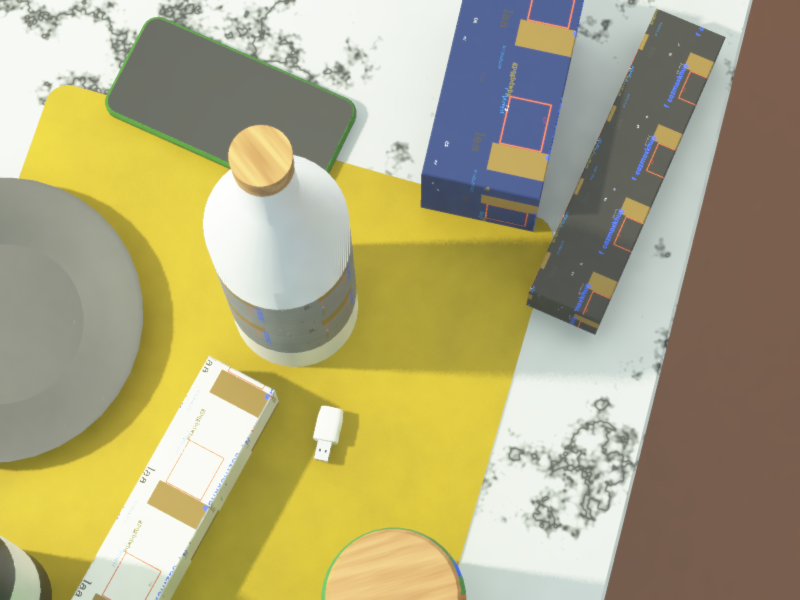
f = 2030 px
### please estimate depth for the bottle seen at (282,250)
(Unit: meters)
1.02

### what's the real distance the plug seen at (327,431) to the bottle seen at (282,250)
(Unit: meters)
0.21

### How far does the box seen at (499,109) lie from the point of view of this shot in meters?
1.19

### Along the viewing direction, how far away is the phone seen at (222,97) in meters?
1.26

